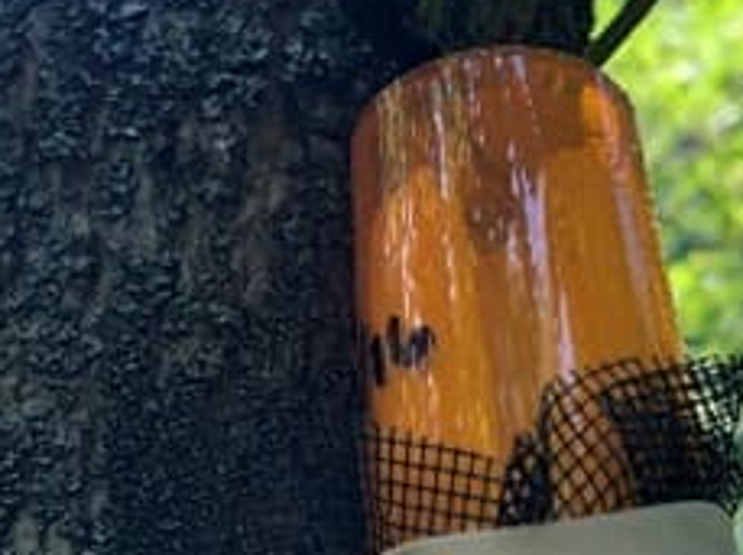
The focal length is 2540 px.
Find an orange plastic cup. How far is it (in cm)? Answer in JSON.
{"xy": [501, 248], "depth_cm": 32.6}
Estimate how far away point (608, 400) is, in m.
0.32
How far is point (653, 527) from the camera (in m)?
0.31
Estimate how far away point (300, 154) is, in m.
0.36
